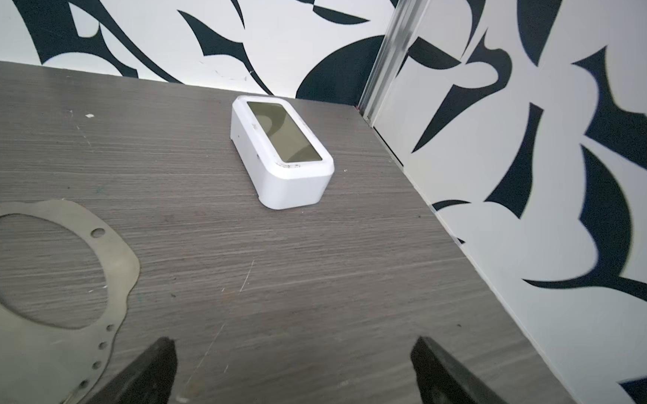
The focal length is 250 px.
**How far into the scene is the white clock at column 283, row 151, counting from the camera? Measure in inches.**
~9.7 in

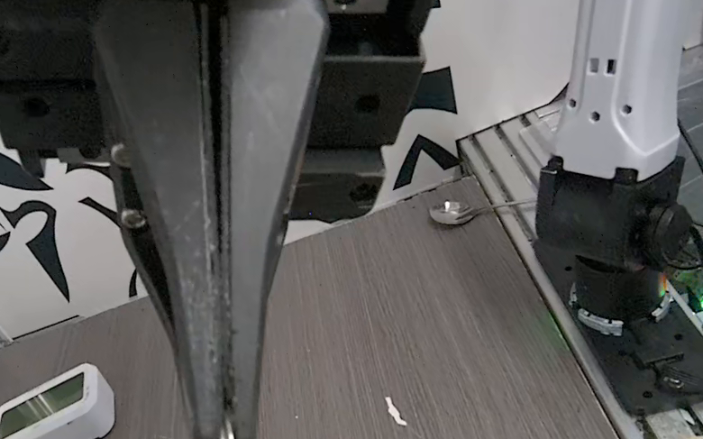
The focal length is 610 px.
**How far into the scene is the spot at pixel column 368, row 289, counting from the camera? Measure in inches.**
~26.2 in

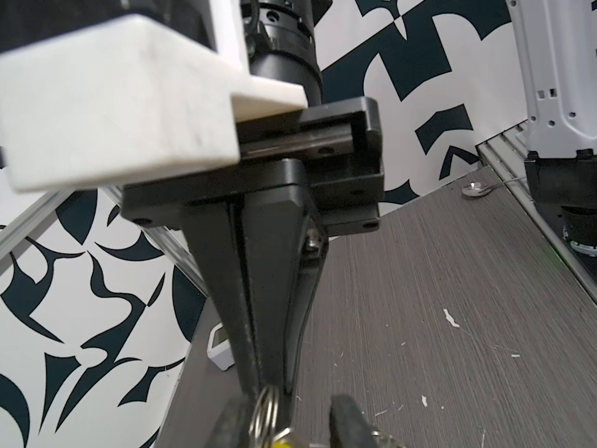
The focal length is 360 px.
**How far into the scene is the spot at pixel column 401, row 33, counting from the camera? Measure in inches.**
~24.7 in

